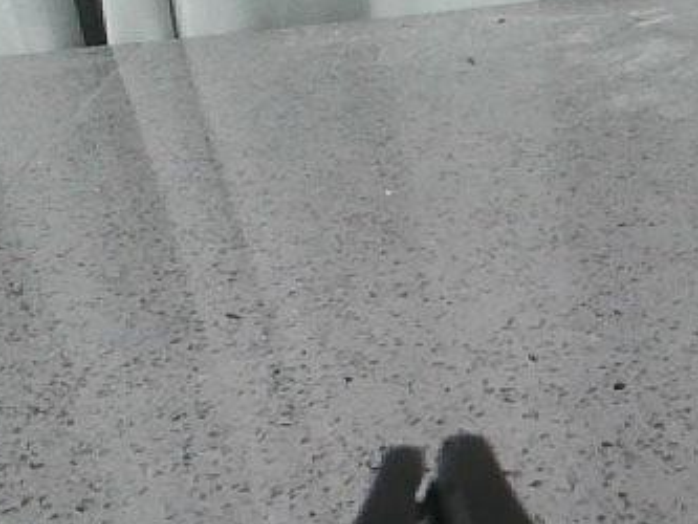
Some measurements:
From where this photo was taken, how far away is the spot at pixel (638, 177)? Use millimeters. 383
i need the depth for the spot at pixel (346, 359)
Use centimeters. 30.0
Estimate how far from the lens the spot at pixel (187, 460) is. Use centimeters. 26.9
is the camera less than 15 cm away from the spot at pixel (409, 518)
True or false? True.
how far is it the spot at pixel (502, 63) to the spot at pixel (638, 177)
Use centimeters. 16.5
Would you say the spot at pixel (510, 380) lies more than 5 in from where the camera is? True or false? True.
